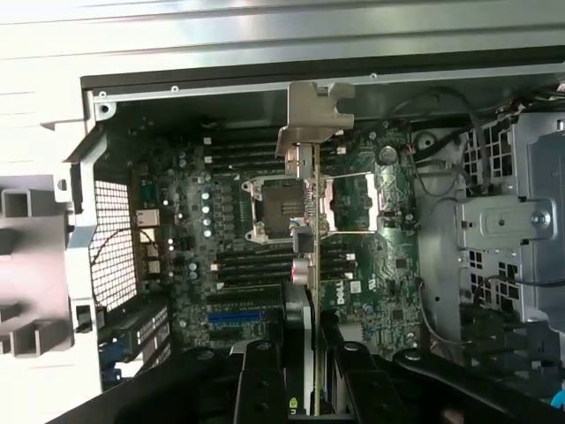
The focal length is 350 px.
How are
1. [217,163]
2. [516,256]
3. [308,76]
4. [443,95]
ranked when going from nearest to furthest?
[308,76] < [443,95] < [516,256] < [217,163]

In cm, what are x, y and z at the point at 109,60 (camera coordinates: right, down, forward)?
(-20.0, -18.1, 40.0)

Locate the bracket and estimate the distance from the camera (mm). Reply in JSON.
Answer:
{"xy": [312, 110], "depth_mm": 128}

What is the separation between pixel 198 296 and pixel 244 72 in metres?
0.25

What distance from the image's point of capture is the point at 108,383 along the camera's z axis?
0.898ft

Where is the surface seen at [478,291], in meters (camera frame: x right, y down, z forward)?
(0.228, 0.088, 0.399)

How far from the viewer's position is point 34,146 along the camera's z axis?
1.323ft

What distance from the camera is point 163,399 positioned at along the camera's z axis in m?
0.08

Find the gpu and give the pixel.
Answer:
[314, 213]

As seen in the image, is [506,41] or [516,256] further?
[506,41]

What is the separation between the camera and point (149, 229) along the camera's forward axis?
362mm

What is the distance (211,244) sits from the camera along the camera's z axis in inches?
15.39

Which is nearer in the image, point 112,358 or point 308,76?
point 308,76

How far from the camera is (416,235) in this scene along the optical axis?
1.300ft

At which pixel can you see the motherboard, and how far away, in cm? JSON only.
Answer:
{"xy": [213, 265], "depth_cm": 37.2}

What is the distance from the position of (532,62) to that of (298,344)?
10.23 inches

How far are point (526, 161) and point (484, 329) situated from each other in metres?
0.16

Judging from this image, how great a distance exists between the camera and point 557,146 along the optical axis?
12.50 inches

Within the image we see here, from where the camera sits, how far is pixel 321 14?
0.40 meters

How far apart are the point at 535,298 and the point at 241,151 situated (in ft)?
1.06

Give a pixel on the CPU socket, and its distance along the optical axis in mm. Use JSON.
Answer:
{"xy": [277, 207], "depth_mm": 389}
